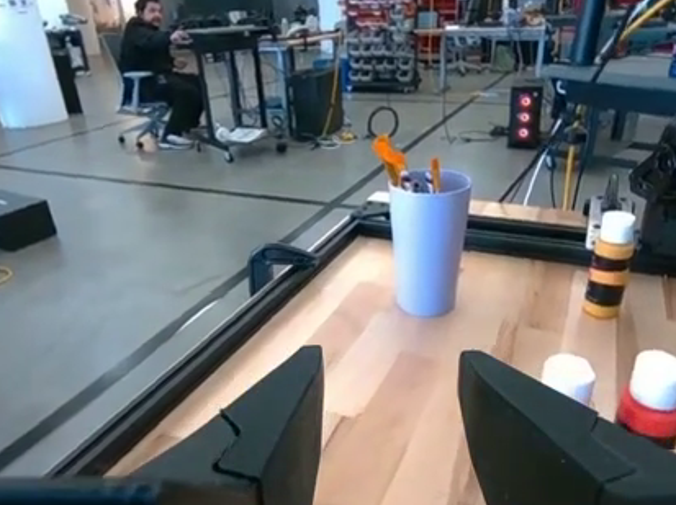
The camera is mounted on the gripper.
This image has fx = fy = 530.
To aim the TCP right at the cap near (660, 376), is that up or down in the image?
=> down
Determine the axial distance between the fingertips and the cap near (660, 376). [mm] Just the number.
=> 149
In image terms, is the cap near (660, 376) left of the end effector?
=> no
